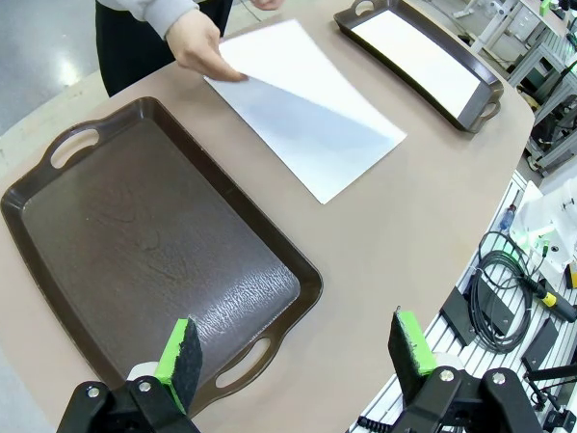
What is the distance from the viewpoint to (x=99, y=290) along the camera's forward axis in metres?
0.39

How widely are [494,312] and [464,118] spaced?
42.6 centimetres

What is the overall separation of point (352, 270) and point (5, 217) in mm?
492

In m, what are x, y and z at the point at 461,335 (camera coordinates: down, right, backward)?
(0.239, 0.350, -0.616)

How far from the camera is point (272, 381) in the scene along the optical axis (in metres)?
0.40

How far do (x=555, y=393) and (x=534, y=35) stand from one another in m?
3.11

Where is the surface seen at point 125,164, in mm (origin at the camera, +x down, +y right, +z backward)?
(-74, -231, -455)

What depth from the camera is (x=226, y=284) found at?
1.399ft

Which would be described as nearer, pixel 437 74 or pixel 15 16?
pixel 437 74

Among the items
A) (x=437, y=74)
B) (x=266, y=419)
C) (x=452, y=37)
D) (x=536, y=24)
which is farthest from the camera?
(x=536, y=24)

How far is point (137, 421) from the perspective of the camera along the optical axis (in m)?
0.09

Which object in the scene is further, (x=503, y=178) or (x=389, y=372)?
(x=503, y=178)

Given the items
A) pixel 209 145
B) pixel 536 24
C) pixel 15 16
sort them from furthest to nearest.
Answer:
pixel 536 24
pixel 15 16
pixel 209 145

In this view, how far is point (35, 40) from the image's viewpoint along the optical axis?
1.48 meters

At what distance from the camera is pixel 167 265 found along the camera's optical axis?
16.45 inches

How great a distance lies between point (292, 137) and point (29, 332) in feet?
1.57

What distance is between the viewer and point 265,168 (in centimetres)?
50.8

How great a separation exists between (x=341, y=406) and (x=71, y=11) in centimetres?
244.6

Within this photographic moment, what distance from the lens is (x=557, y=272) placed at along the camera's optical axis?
2.400 feet

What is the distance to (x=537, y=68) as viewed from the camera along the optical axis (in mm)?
2150

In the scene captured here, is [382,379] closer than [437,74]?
Yes

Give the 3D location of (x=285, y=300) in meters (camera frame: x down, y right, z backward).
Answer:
(0.107, -0.004, -0.435)

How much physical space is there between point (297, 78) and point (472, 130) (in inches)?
14.20
